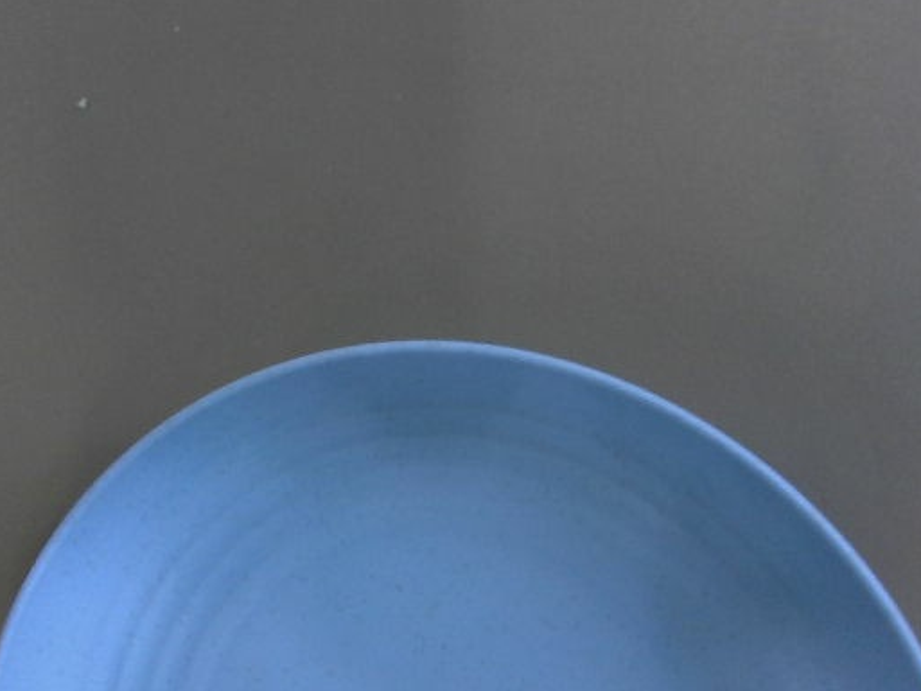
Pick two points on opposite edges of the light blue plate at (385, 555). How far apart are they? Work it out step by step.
Actual size ≈ 18.4 cm
Edges: (31, 575), (869, 575)
Size in the image = 869 - 31 = 838 px
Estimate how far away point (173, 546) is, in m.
0.21
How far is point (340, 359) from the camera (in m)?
0.19
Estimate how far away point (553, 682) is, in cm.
20.1
